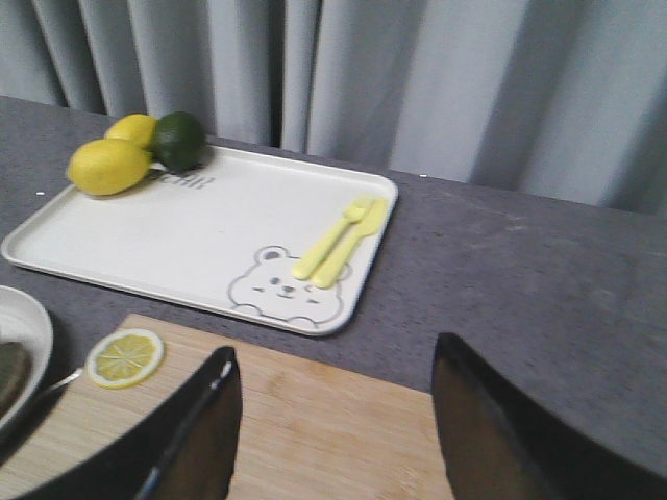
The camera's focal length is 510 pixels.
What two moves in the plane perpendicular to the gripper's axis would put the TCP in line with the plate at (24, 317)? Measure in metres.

0.27 metres left, 0.15 metres down.

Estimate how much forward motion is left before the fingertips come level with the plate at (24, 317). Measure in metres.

~0.30 metres.

